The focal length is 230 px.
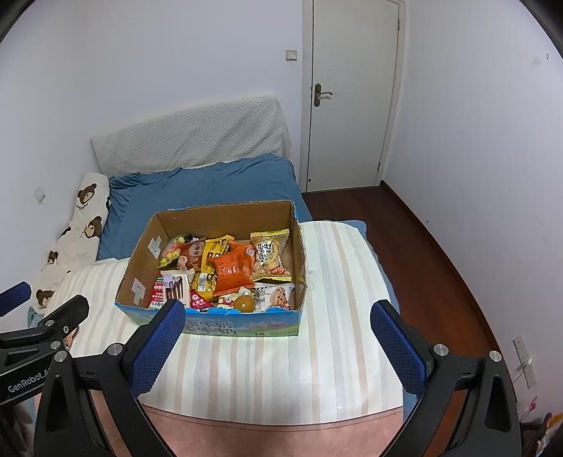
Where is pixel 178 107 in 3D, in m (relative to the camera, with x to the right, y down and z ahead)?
(-0.738, -0.885, 1.349)

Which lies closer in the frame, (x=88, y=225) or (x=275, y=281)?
(x=275, y=281)

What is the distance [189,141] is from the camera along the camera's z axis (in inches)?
58.03

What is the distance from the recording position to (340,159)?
6.413 ft

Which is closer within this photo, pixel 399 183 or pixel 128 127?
pixel 128 127

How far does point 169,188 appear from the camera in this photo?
1.357 meters

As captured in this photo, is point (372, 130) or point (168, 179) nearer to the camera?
point (168, 179)

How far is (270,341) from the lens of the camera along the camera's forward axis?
1.187 ft

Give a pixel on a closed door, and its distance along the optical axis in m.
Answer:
(352, 94), 1.541 m

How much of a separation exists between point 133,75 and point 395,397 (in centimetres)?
202.1

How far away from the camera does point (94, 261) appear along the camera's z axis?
2.933 ft

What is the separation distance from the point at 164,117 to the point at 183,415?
5.511 ft

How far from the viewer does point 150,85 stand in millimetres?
1162

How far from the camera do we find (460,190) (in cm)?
121.9

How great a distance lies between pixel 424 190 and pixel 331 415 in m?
1.870

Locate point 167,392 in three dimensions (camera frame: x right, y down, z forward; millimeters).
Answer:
(-203, 291, 285)

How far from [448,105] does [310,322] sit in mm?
1709

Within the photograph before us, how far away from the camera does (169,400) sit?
0.900ft

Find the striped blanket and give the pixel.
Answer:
[279, 368]
